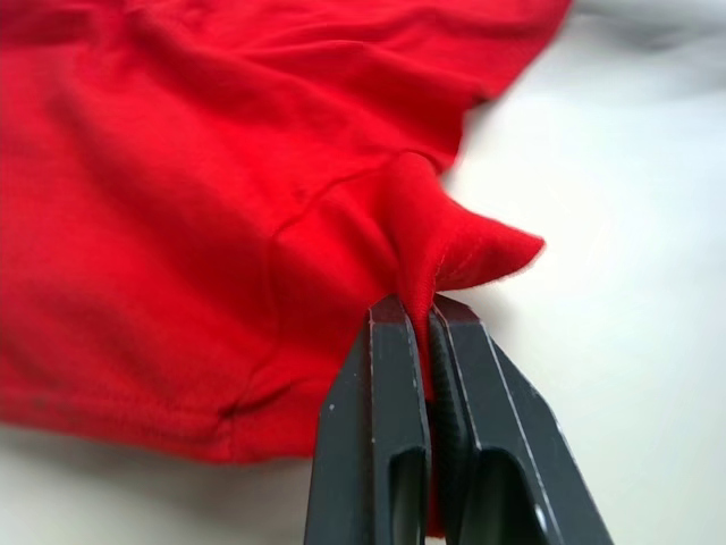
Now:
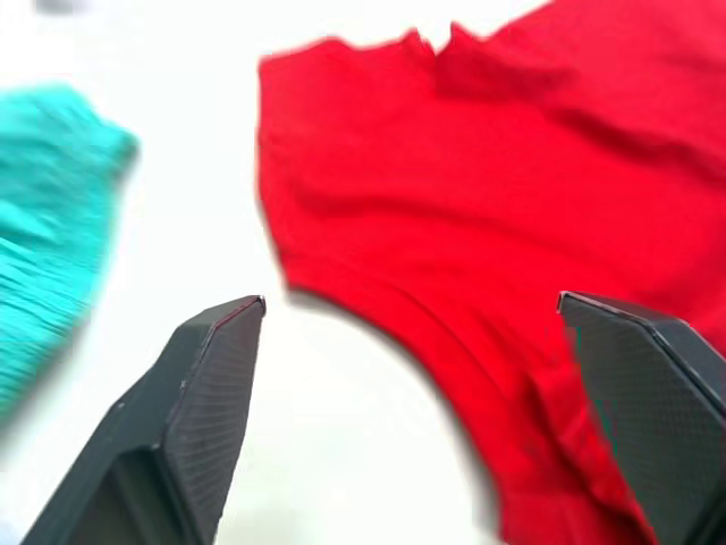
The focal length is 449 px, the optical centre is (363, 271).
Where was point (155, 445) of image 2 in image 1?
on the gripper
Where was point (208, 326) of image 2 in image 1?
on the gripper
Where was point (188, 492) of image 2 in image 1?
on the gripper
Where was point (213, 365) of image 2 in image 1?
on the gripper
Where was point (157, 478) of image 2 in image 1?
on the gripper
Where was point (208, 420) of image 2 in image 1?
on the gripper
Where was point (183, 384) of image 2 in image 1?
on the gripper
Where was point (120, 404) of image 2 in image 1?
on the gripper
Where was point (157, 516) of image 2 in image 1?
on the gripper
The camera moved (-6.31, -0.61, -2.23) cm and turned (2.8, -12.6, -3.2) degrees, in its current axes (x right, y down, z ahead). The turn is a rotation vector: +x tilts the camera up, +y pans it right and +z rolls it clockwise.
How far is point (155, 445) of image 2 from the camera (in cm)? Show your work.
Same point in image 1: it moves with the camera, so can't triangulate
Estimated depth ~ 5.5 cm
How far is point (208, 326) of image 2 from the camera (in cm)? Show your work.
Same point in image 1: it moves with the camera, so can't triangulate
Estimated depth ~ 7.4 cm
